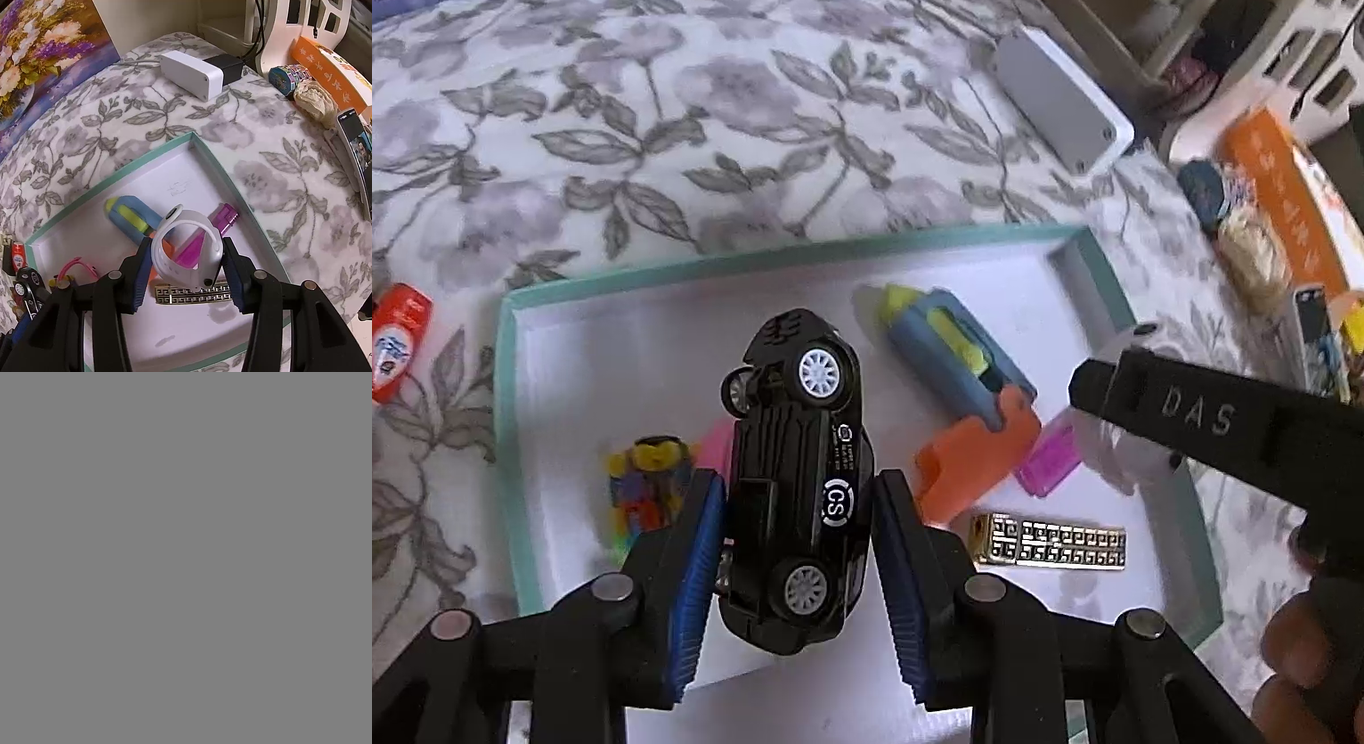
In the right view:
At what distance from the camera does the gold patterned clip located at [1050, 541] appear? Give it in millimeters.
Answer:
About 199 mm from the camera.
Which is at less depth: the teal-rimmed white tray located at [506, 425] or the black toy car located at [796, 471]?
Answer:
The black toy car is closest.
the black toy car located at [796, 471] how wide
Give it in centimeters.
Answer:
Approximately 3 cm.
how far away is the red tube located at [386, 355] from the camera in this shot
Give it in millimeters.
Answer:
That's 184 mm.
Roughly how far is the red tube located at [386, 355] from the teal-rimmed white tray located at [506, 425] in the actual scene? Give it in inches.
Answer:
Straight line: 3 in.
